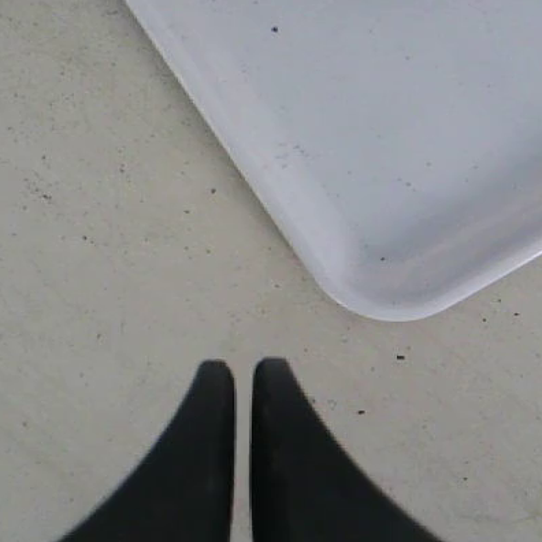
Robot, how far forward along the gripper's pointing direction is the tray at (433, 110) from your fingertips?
12.5cm

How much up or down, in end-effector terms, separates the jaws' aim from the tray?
3.0cm up

